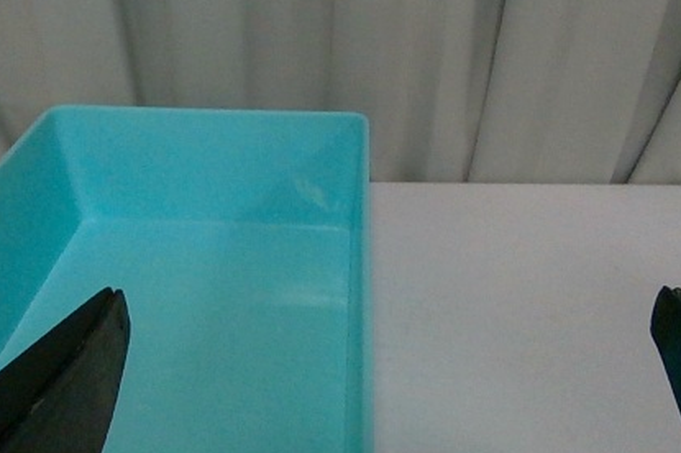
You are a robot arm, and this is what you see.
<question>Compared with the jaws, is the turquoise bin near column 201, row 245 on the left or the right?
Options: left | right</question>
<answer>left</answer>
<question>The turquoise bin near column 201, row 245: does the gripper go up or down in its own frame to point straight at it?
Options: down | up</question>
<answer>down</answer>
